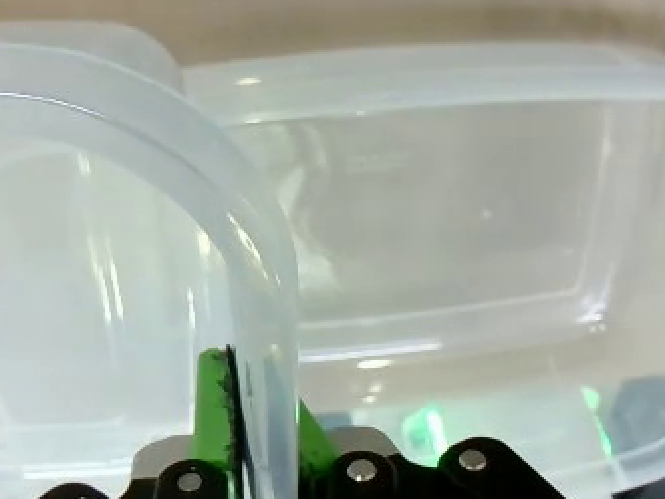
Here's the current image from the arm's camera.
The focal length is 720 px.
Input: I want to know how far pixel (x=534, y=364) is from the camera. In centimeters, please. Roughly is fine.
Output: 41 centimeters
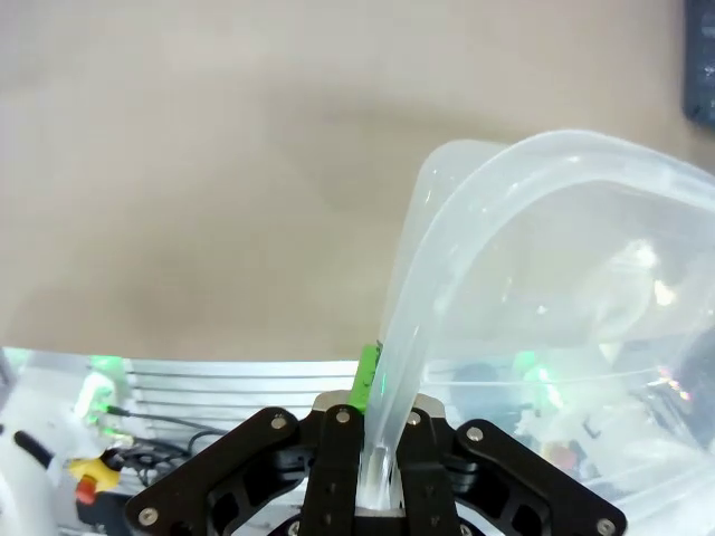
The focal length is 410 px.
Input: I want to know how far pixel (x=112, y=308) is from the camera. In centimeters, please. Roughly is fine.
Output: 32 centimeters
